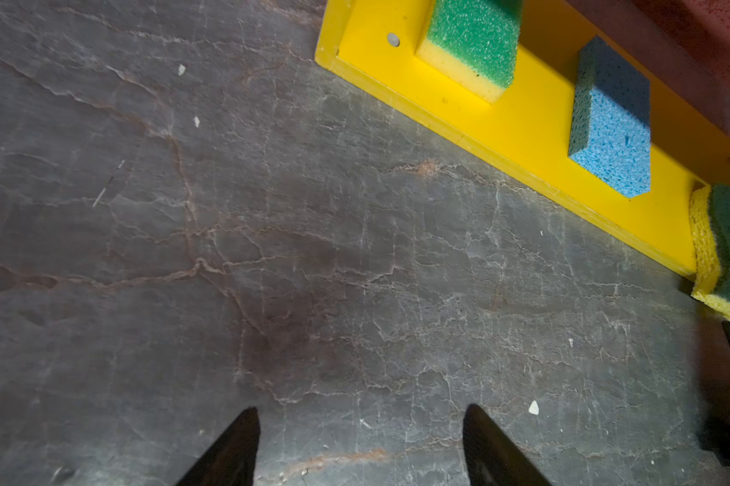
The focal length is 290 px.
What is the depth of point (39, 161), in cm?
13.0
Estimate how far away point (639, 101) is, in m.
0.266
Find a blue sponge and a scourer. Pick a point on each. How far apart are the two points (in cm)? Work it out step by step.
Blue sponge: at (610, 144), depth ≈ 23.8 cm
Scourer: at (472, 29), depth ≈ 19.8 cm
Offset in the image plane ≈ 14.1 cm
Depth offset = 23.8 − 19.8 = 4.0 cm
Straight-line distance = √(offset in the image plane² + depth offset²) = √(14.1² + 4.0²) = 14.7 cm
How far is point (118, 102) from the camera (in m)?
0.146
